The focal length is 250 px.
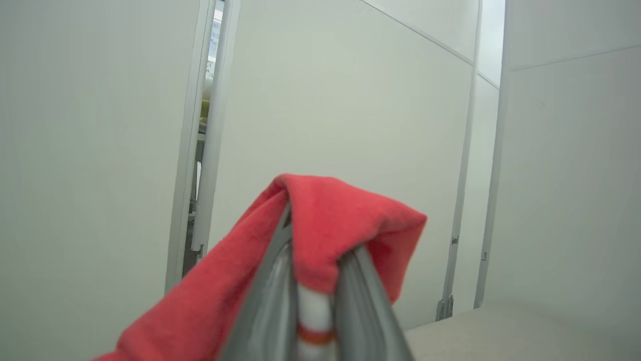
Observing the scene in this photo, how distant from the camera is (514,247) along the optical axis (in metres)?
0.870

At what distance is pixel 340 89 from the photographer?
718 mm

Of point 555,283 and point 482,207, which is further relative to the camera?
point 482,207

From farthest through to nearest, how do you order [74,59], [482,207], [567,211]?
1. [482,207]
2. [567,211]
3. [74,59]

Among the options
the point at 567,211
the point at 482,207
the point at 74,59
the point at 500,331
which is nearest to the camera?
the point at 74,59

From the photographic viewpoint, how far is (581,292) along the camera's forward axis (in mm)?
700

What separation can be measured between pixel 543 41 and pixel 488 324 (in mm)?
933

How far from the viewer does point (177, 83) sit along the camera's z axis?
0.501m

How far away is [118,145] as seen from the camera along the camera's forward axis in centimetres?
45.8

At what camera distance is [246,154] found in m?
0.599

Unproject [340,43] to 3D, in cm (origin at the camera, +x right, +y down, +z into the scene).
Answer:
(6.2, -38.9, 69.9)

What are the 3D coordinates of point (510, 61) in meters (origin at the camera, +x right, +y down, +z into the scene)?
(0.723, -0.441, 0.895)

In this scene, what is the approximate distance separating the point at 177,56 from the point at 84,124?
8.41 inches

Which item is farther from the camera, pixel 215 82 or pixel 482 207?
pixel 482 207

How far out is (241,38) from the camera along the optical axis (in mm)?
555

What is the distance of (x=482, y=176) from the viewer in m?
1.031

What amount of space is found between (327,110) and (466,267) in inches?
36.87

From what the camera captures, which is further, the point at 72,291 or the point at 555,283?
the point at 555,283

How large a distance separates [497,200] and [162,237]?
43.00 inches

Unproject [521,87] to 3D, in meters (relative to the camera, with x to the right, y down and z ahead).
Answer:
(0.733, -0.329, 0.861)

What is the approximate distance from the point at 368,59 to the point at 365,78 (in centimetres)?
5.9

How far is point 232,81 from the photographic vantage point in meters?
0.560

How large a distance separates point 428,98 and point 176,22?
0.847 m
